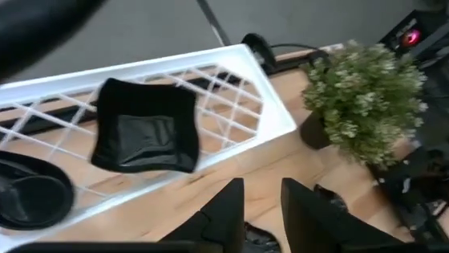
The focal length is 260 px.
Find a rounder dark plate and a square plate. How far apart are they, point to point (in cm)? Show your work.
Rounder dark plate: pixel (22, 192), depth ≈ 18.9 cm
Square plate: pixel (147, 128), depth ≈ 24.5 cm
Offset across the image ≈ 8.7 cm
Depth offset = 24.5 - 18.9 = 5.6 cm
Straight-line distance = √(offset across the image² + depth offset²) = √(8.7² + 5.6²) = 10.3 cm
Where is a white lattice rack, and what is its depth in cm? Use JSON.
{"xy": [247, 75], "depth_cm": 34.8}
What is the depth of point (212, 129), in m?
0.467
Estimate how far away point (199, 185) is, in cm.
41.5
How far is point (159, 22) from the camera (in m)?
1.704
